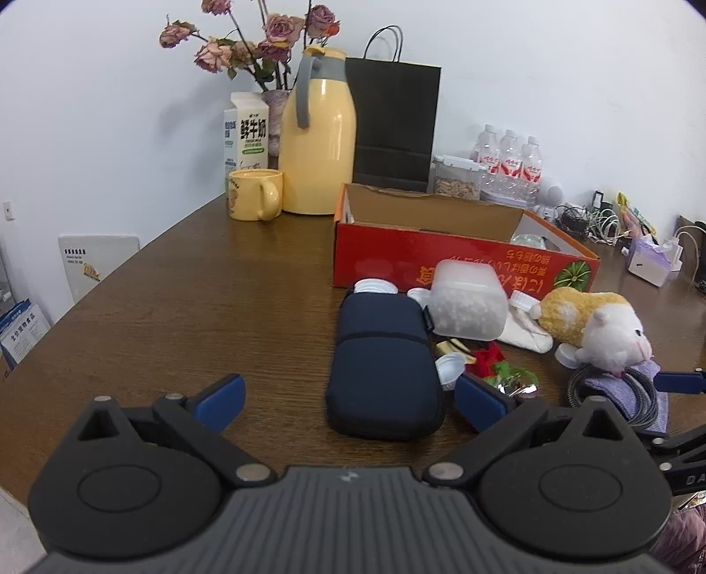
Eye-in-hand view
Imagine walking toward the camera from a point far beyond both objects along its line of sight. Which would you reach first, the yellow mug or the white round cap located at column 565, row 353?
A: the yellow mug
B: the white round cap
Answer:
A: the yellow mug
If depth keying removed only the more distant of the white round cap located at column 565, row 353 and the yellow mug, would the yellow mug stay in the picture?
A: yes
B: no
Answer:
B: no
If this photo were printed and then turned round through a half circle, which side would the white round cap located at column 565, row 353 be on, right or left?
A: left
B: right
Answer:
A: left
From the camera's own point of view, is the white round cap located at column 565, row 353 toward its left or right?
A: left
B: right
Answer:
B: right
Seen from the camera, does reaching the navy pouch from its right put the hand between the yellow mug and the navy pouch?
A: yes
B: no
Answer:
B: no
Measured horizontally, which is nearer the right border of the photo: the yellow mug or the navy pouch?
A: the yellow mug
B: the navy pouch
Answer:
B: the navy pouch
